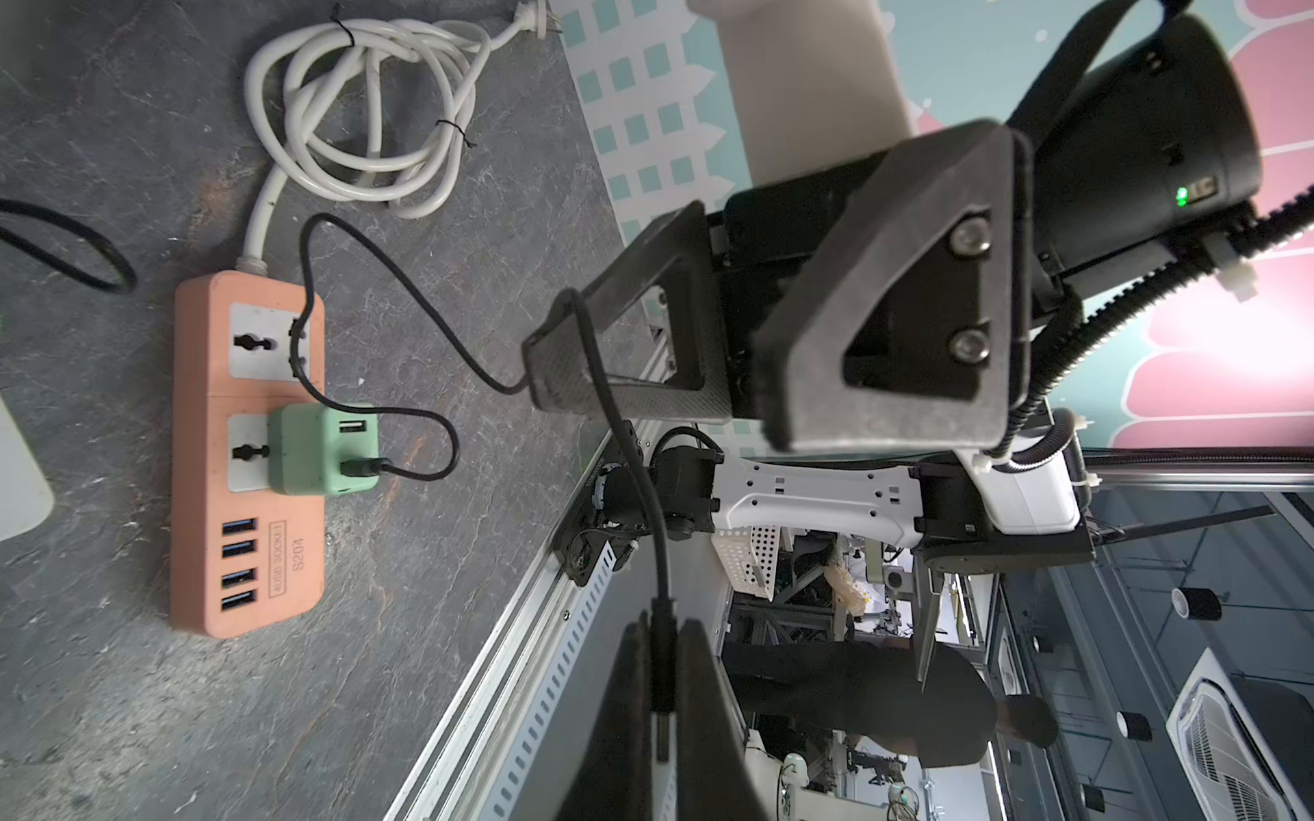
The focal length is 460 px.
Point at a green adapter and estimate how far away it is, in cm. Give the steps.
Location: (321, 440)
Opposite edges: (269, 449), (378, 449)
Apparent size = 378 − 269 = 109 px
Real size ≈ 5.1 cm
Depth = focal length × real size ÷ apparent size = 460 × 5.1 ÷ 109 = 21.5 cm
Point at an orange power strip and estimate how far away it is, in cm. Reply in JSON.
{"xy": [248, 534], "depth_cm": 21.5}
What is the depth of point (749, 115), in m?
0.139
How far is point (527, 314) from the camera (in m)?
0.452
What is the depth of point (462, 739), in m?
0.350
